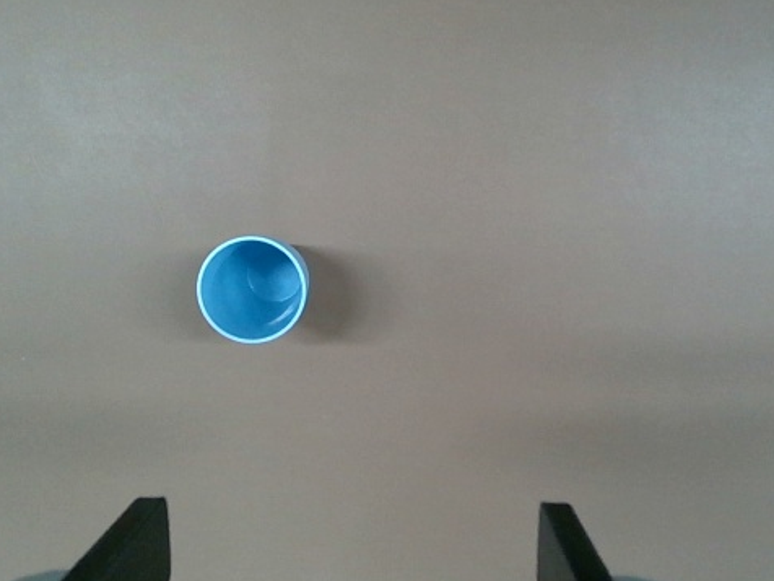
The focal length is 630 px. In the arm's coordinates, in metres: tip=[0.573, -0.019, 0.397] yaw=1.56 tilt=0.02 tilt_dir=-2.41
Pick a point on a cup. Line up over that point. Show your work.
Cup: at (252, 290)
Going straight down, the gripper lands at: (391, 307)
Error right in the image ~ -0.121 m
Error up in the image ~ 0.018 m
Image right, in the arm's axes = (cos(yaw), sin(yaw)) = (cos(1.56), sin(1.56)) = (0.011, 1.000)
Image up, in the arm's axes = (-sin(yaw), cos(yaw)) = (-1.000, 0.011)
Move = error right * image right + error up * image up = -0.121 * (0.011, 1.000) + 0.018 * (-1.000, 0.011) = (-0.019, -0.121) m
Target = tip + move = (0.573, -0.019) + (-0.019, -0.121) = (0.554, -0.140) m
Distance to move = sqrt((-0.019)**2 + (-0.121)**2) = 0.122 m
Lined up before moving (within 0.02 m)? 0.122 >= 0.02, so no
